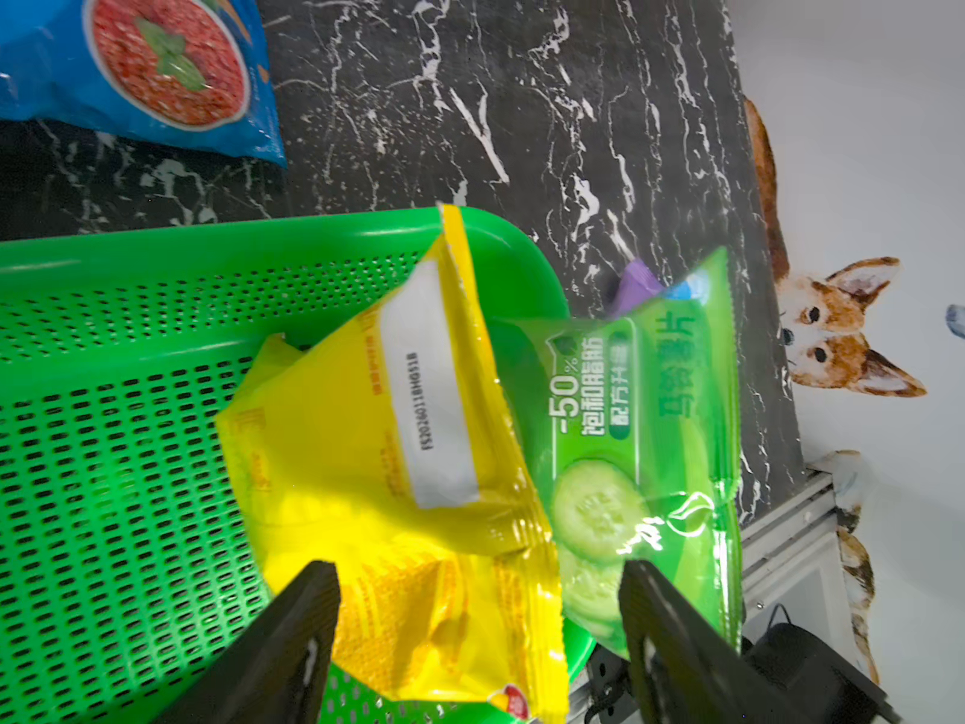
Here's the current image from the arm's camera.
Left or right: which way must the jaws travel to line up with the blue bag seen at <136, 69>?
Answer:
left
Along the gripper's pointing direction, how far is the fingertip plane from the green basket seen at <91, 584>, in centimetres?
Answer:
about 8.1 cm
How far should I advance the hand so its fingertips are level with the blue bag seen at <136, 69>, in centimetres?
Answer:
about 17.5 cm
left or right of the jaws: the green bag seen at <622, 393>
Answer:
right
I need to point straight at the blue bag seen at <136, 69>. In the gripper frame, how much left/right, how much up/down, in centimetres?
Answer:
left by 17.1 cm; up by 11.5 cm
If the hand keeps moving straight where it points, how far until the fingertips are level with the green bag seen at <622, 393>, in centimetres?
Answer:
about 7.2 cm
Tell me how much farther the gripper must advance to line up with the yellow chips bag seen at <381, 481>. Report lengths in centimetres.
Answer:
about 3.0 cm
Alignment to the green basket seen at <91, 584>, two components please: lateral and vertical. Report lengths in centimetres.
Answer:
left by 21.3 cm; down by 11.6 cm
